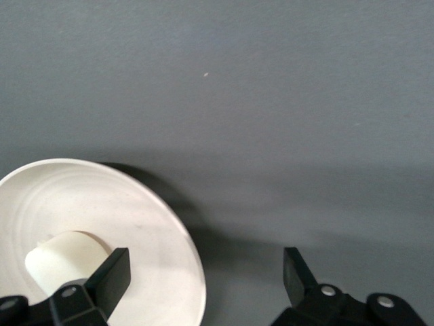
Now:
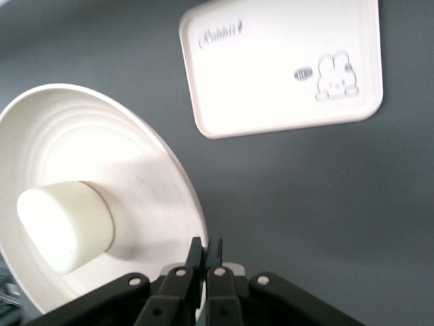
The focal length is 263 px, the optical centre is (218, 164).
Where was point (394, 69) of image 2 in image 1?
out of view
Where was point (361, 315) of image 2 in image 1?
out of view
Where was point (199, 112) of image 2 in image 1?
out of view
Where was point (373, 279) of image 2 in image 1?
[273, 283]
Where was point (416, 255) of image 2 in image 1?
[355, 237]
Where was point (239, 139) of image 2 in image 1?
out of view
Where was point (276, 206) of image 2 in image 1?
[97, 122]
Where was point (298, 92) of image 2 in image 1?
out of view
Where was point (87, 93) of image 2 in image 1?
moved
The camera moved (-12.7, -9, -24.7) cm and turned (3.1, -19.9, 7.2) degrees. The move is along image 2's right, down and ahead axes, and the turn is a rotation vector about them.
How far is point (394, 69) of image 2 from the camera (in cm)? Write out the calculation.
Match in image 1: out of view, so can't triangulate
Depth: about 35.3 cm
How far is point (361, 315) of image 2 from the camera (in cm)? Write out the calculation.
Match in image 1: out of view, so can't triangulate
Depth: about 45.6 cm
